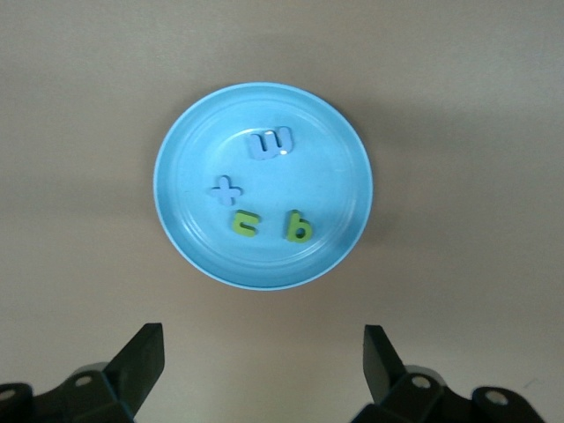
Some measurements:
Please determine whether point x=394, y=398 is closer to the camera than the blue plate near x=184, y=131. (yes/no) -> Yes
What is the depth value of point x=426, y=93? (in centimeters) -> 30.7
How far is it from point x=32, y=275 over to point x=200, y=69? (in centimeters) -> 29.3
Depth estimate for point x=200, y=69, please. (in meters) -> 0.297
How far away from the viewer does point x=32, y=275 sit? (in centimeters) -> 37.4
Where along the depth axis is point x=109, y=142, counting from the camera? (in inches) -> 12.6
